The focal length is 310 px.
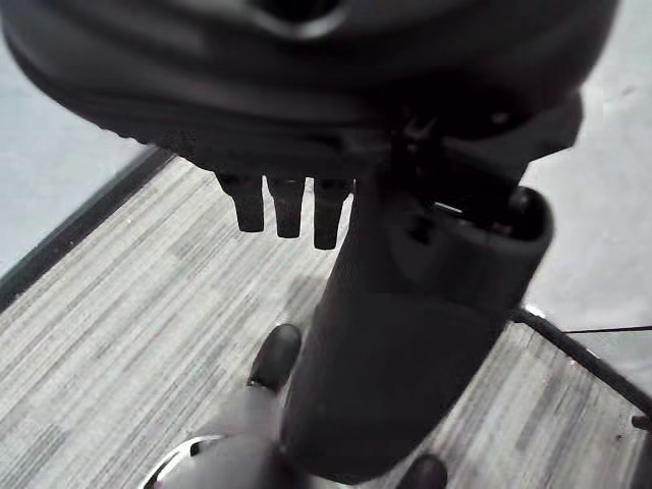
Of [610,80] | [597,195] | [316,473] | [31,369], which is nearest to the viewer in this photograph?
[316,473]

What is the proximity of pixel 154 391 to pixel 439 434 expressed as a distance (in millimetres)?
520

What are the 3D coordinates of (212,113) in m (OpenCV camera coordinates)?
(-0.019, -0.024, 0.051)

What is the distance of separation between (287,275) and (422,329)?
22.74 inches

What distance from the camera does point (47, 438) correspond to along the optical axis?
50.9 centimetres

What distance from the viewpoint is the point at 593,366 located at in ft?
2.069

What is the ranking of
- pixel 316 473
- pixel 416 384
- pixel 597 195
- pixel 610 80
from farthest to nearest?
pixel 597 195 → pixel 610 80 → pixel 316 473 → pixel 416 384

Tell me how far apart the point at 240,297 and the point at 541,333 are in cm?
62.6

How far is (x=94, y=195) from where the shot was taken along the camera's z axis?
0.570 meters

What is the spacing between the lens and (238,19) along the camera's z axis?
40 mm

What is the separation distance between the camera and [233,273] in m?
0.625

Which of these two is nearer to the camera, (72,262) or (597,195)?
(597,195)

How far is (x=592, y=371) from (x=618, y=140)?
530mm

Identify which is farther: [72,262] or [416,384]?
[72,262]

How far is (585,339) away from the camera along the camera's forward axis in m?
0.632

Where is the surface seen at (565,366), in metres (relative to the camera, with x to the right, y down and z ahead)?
(0.483, 0.225, 0.625)

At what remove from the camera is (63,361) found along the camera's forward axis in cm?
54.9

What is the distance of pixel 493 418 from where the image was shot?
581 millimetres

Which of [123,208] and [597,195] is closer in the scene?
[597,195]

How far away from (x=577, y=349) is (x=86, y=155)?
997 mm

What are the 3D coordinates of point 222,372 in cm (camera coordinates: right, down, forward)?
(-19.4, 21.5, 56.5)

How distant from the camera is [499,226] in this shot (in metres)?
0.051

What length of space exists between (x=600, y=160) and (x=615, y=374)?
535 mm
